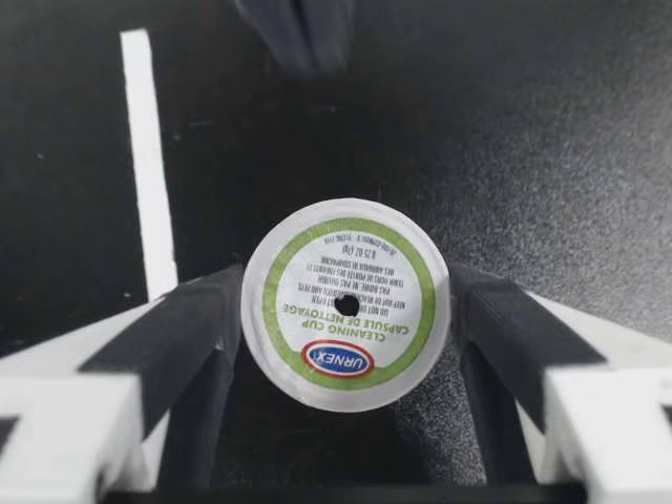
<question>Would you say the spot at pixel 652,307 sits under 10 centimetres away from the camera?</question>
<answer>Nope.</answer>
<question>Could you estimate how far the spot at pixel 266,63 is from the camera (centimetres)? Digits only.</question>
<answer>20.2</answer>
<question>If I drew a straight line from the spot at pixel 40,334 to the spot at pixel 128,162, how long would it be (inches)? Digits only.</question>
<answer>2.2</answer>
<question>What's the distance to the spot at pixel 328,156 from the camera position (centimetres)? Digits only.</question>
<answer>19.7</answer>
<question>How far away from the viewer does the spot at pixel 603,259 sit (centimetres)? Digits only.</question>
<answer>19.1</answer>
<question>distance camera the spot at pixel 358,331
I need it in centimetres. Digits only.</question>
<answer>12.9</answer>
